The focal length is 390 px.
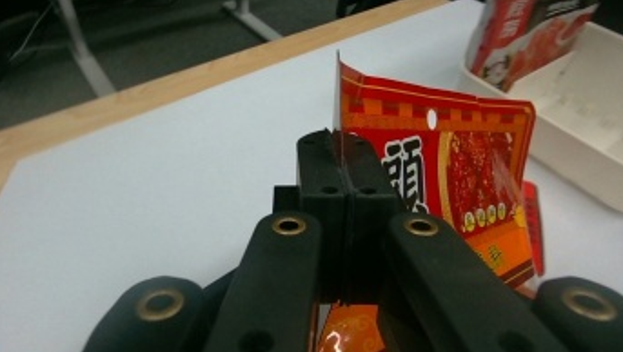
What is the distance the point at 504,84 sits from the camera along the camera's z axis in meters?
0.430

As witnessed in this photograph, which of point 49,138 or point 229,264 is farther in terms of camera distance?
point 49,138

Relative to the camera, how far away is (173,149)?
1.232 ft

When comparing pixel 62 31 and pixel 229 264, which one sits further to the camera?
pixel 62 31

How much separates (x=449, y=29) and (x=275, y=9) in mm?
1600

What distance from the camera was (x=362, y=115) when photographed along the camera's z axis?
13.3 cm

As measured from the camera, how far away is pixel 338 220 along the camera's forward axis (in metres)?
0.087

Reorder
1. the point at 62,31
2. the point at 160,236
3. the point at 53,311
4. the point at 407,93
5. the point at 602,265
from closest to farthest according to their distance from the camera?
the point at 407,93, the point at 53,311, the point at 160,236, the point at 602,265, the point at 62,31

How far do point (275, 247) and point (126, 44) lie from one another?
1.931 m

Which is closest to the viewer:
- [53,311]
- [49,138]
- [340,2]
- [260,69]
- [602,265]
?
[53,311]

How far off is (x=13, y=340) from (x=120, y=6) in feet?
6.882

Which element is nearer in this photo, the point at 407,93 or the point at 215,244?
the point at 407,93

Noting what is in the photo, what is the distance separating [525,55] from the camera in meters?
0.417

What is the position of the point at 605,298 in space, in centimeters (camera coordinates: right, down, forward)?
(4.5, 1.9, 6.0)

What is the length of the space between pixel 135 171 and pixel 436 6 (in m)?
0.593

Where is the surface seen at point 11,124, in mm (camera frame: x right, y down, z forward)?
(-1032, -178, 1323)

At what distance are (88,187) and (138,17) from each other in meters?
1.857

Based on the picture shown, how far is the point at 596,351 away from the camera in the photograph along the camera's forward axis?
0.051 m

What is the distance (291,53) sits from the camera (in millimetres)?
535

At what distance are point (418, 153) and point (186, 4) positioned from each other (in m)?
2.180

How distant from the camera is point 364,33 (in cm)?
57.1

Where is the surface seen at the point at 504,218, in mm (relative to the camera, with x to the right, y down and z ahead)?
(89, 20, 183)

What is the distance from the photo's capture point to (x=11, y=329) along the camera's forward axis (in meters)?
0.247
